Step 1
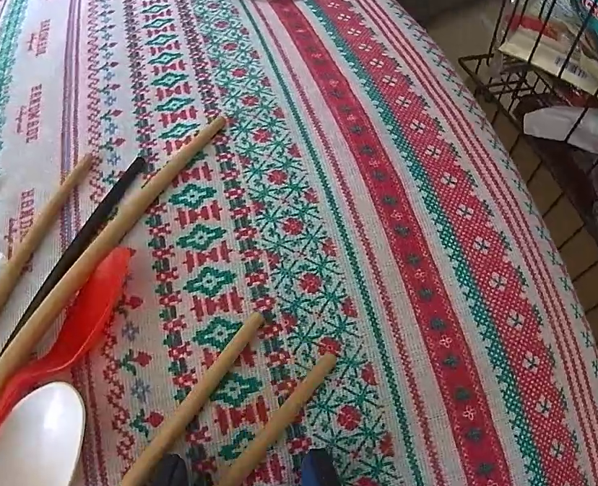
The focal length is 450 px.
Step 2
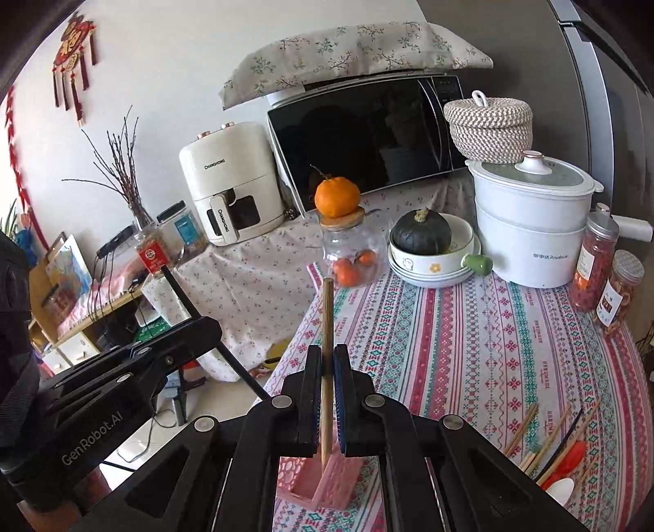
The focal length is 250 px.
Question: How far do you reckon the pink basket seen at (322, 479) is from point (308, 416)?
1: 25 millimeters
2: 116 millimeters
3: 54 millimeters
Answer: 2

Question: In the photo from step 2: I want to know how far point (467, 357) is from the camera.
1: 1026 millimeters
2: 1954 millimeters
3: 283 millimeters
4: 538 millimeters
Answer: 3

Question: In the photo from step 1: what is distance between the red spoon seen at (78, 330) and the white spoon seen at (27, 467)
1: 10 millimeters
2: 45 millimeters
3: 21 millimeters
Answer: 2

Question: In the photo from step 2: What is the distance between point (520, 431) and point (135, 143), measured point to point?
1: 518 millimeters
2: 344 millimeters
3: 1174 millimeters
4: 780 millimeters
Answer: 3

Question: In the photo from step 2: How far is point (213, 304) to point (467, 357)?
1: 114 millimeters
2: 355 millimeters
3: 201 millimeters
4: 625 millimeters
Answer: 4

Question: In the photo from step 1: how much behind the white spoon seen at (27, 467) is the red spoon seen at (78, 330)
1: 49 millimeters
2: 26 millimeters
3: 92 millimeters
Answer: 2

